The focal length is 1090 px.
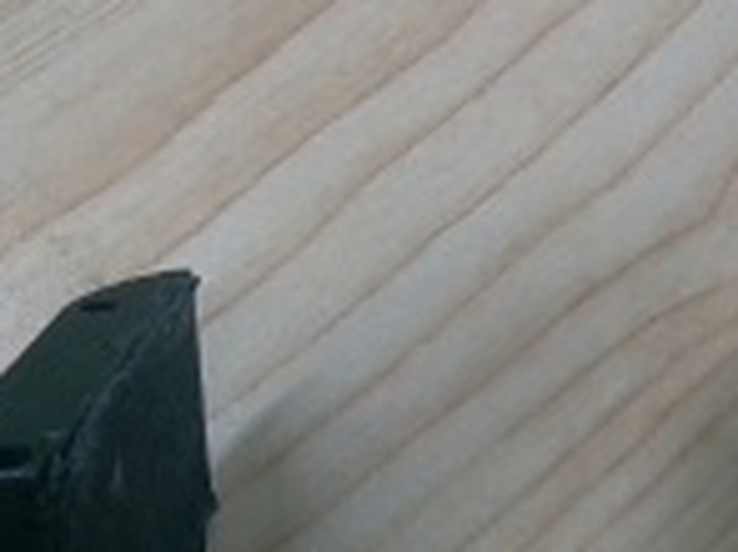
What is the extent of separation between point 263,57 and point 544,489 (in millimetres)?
63

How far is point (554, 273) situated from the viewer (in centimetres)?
11.9

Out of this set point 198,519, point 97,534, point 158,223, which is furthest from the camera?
point 158,223

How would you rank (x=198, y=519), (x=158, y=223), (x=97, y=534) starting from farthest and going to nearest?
(x=158, y=223)
(x=198, y=519)
(x=97, y=534)

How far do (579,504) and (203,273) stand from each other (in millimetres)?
47

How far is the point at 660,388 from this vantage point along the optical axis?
4.37 inches

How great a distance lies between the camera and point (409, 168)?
12.7 centimetres

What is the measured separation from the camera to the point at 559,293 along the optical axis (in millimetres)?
117

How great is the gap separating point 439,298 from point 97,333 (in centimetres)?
4.4

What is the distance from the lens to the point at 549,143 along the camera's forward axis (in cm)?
12.8

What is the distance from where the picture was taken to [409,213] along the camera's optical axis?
0.405 feet

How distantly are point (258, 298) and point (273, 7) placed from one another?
1.64 inches

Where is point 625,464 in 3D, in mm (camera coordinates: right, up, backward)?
(26, -19, -107)

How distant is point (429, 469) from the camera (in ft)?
0.35

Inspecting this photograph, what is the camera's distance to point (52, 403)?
73 mm

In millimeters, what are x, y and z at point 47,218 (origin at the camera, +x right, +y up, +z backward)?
(-35, 6, -125)

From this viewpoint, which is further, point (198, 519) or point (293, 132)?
point (293, 132)

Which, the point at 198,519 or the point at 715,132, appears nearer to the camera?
the point at 198,519

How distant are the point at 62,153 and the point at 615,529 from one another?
0.07m

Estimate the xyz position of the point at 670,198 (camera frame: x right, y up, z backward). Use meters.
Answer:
(0.034, 0.009, -0.123)

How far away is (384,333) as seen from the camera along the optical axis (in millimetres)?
116
